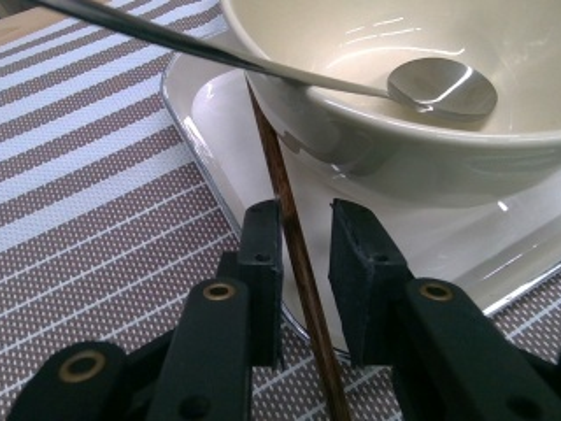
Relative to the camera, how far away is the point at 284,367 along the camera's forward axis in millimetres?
116

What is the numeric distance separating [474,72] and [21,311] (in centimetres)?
18.8

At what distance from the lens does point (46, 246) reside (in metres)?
0.139

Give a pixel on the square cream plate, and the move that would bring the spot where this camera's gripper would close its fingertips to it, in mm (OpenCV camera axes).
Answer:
(542,244), offset (83, 4, 17)

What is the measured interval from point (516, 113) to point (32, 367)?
188 millimetres

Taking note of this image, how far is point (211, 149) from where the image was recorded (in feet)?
0.513

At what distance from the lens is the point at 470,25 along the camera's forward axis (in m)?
0.150

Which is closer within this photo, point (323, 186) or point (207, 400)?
point (207, 400)

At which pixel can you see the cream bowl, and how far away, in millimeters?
(456, 149), 76 millimeters

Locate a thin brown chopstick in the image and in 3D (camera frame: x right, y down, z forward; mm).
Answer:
(298, 255), at (5, 12, 99)

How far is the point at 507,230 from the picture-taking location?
13.4cm

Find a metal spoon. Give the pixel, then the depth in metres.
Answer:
[444,86], 0.147 metres

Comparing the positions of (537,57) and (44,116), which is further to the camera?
(44,116)

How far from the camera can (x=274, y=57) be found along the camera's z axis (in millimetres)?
128

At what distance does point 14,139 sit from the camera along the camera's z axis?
6.54 inches

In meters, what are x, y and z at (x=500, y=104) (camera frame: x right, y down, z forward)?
(0.083, -0.040, 0.146)

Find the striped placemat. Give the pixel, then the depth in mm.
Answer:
[44, 202], 149 mm

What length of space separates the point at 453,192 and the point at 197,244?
0.086 metres

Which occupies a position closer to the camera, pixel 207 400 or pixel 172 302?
pixel 207 400

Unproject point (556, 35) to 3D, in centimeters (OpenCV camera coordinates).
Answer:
(9.2, -5.9, 13.0)

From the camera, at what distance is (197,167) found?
6.08 inches

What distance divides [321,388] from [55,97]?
0.174 m
